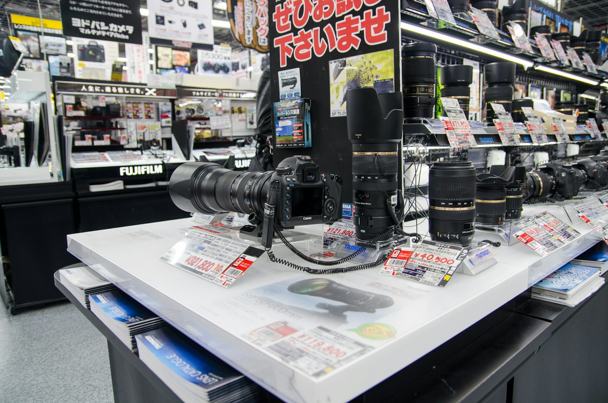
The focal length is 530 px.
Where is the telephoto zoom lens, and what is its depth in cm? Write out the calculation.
Position in the image: (374, 160)
Endpoints: (371, 87), (379, 241)
Apparent size = √((379 - 371)² + (241 - 87)²) = 154 px
Actual size ≈ 26.8 cm
Depth = focal length × actual size / apparent size = 530 × 26.8 / 154 = 92.2 cm
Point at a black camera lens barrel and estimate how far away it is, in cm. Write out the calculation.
Position in the image: (452, 201)
Endpoints: (451, 161), (452, 242)
Apparent size = √((452 - 451)² + (242 - 161)²) = 81 px
Actual size ≈ 14.3 cm
Depth = focal length × actual size / apparent size = 530 × 14.3 / 81 = 93.6 cm
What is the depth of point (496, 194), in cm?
106.3
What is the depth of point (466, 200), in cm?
92.2
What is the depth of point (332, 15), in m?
1.14
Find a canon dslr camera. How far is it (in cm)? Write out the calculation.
Position in the image: (260, 193)
Endpoints: (169, 187), (340, 199)
Apparent size = √((340 - 169)² + (199 - 187)²) = 171 px
Actual size ≈ 29.6 cm
Depth = focal length × actual size / apparent size = 530 × 29.6 / 171 = 91.7 cm
